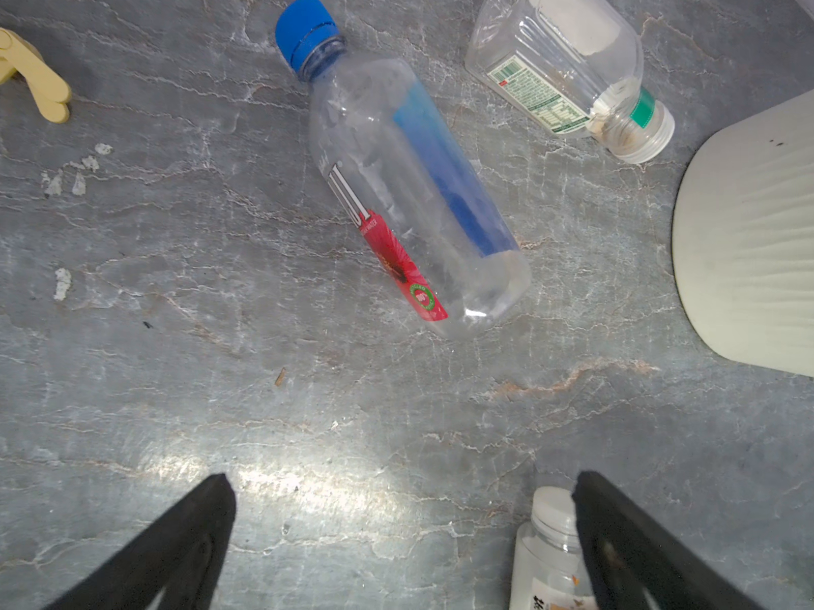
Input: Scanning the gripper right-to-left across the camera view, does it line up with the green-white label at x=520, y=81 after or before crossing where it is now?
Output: Before
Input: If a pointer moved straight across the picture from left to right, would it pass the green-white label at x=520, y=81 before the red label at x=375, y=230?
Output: No
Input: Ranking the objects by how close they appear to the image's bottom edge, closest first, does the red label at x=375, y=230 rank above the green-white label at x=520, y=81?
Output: Yes
